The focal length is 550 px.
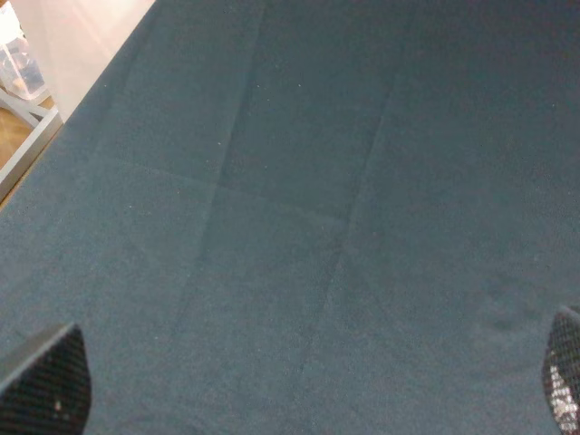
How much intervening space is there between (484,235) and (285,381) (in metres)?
0.184

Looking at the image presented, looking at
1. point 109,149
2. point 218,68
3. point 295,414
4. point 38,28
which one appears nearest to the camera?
point 295,414

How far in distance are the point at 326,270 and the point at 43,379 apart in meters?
0.297

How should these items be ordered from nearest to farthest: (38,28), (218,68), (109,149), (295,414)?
1. (295,414)
2. (109,149)
3. (218,68)
4. (38,28)

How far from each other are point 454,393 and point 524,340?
0.261 metres

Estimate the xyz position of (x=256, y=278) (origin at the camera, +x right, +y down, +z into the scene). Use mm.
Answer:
(-26, 39, 375)

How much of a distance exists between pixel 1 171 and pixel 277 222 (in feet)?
2.685

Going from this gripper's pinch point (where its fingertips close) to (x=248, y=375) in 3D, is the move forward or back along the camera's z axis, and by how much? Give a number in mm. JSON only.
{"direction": "forward", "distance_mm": 218}

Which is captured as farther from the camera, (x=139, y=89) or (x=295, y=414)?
(x=139, y=89)

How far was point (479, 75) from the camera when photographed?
0.493 m

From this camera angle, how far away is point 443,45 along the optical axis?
1.668 ft

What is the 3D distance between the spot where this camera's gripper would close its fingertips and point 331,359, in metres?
0.236

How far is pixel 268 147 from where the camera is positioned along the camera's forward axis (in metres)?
0.432

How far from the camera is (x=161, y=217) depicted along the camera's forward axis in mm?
392

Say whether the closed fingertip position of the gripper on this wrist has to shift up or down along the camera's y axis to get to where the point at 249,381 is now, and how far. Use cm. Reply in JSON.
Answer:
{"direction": "down", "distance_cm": 6.9}

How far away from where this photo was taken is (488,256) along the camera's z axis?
0.400 metres

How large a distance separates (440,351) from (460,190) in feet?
0.431

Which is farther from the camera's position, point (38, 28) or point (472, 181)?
point (38, 28)

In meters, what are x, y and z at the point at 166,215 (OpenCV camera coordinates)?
(-0.092, -0.004, 0.393)

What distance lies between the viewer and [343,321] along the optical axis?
365mm

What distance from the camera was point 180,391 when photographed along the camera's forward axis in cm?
33.4

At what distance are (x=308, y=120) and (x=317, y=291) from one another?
0.151m

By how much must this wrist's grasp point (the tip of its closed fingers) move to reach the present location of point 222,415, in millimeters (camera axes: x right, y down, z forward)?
(-47, 86, 206)

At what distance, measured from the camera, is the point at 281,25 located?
50.3 centimetres

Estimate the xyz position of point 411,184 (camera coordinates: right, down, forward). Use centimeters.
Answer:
(9.0, -2.8, 42.6)

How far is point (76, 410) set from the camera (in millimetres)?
95
